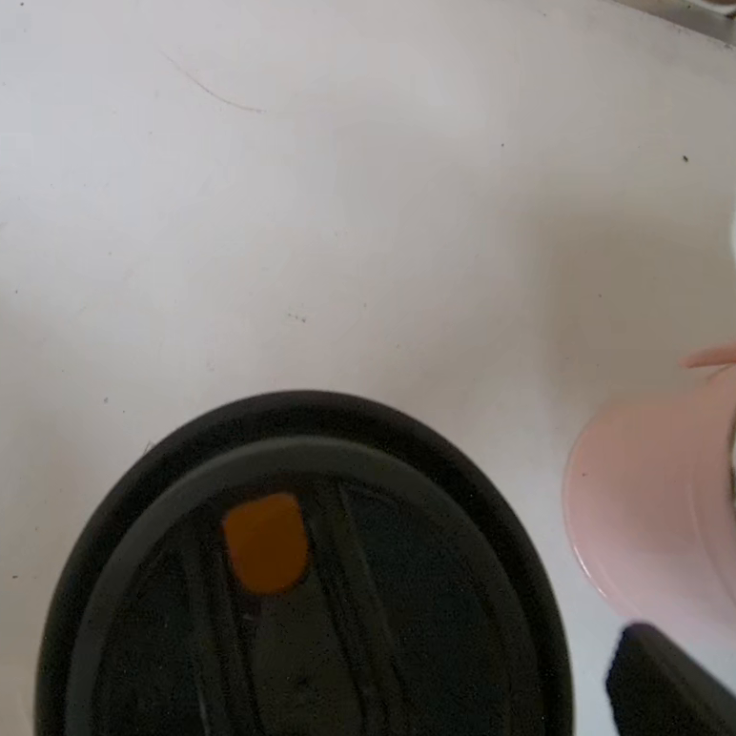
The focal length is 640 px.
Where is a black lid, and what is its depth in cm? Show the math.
Pixel: (304, 698)
Endpoints: (45, 637), (562, 637)
Size in pixels = 562 - 45 = 517 px
Actual size: about 8.1 cm
Distance = focal length * actual size / size in pixels = 640 * 8.1 / 517 = 10.0 cm
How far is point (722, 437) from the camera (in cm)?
18.1
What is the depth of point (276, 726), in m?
0.10
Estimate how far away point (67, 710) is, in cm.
9.6
